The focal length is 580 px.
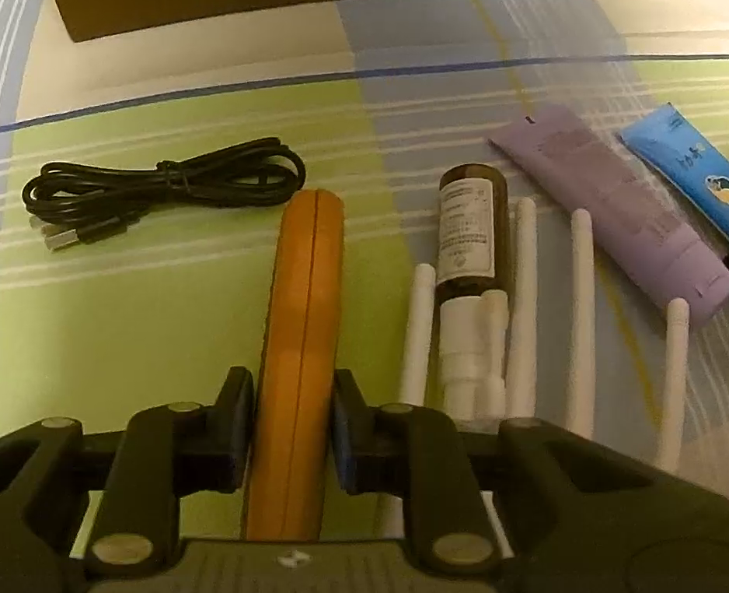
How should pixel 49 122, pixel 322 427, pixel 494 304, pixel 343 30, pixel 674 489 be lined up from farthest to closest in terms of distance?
pixel 343 30 → pixel 49 122 → pixel 494 304 → pixel 322 427 → pixel 674 489

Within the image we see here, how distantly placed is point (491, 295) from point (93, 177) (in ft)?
0.438

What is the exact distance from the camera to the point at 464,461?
0.087 metres

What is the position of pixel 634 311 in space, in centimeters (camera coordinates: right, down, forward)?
(10.0, 0.7, 19.8)

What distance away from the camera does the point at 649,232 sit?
0.605 ft

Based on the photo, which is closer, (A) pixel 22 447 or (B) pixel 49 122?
(A) pixel 22 447

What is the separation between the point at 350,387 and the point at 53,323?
110mm

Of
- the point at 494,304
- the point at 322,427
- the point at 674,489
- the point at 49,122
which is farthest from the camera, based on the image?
the point at 49,122

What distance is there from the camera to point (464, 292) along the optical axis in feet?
0.570

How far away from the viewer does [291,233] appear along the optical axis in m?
0.151

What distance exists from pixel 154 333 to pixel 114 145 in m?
0.080

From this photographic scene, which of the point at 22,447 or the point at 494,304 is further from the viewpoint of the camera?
the point at 494,304

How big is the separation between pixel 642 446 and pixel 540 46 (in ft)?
0.600

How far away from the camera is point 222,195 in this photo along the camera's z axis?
0.623 ft

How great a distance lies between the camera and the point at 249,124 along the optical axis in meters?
0.213

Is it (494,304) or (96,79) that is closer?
(494,304)

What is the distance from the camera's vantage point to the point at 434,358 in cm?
18.1

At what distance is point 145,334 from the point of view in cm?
17.6

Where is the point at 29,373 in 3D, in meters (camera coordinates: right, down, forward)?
(-0.108, 0.027, 0.165)

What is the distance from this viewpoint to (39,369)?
0.166 meters

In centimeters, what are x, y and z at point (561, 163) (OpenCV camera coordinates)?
(7.6, -4.9, 20.7)

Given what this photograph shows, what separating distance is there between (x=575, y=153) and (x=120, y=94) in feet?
0.605

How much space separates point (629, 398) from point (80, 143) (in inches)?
8.86
